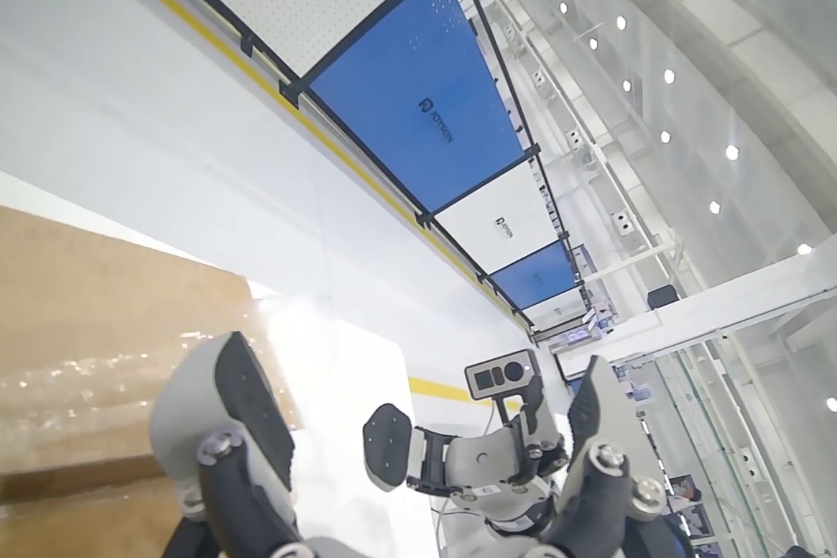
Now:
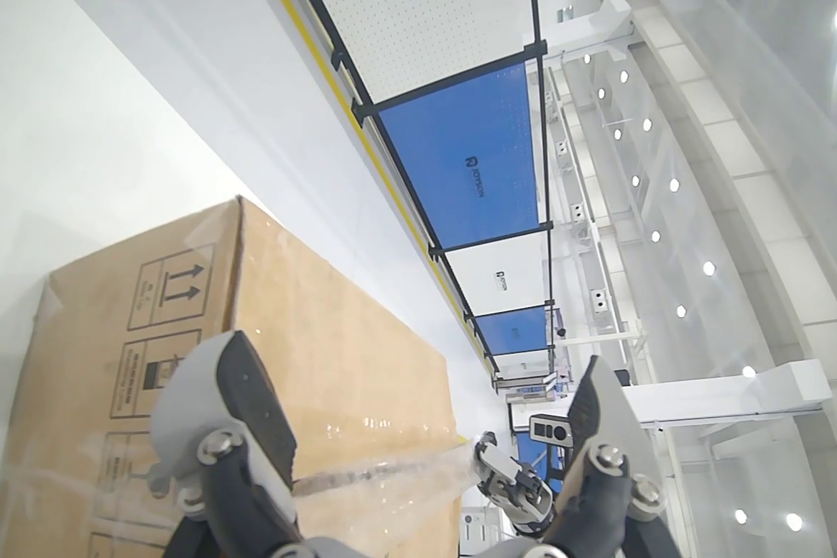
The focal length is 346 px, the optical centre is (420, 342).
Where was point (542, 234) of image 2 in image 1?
[531, 162]
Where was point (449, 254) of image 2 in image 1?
[439, 217]
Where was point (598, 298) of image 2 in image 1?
[621, 220]
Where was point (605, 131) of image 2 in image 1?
[579, 45]
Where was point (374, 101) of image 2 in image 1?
[300, 74]
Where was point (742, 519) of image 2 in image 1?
[835, 407]
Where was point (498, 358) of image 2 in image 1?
[528, 311]
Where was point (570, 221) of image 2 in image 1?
[569, 151]
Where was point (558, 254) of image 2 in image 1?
[566, 187]
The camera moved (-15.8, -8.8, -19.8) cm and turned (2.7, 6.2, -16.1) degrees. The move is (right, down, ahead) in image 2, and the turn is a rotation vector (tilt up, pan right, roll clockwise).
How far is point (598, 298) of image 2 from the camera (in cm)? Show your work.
Same point in image 1: (621, 220)
Lens distortion: small
Without the rotation = (621, 220) rotated by (-2.7, -6.2, 16.1) degrees = (594, 295)
Disparity in x = 594 - 598 = -4 px, too small to triangulate
Depth by eye ≈ 668.3 cm
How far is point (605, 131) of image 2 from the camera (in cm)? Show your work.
Same point in image 1: (579, 45)
Lens distortion: too large to triangulate
Depth by eye ≈ 699.9 cm
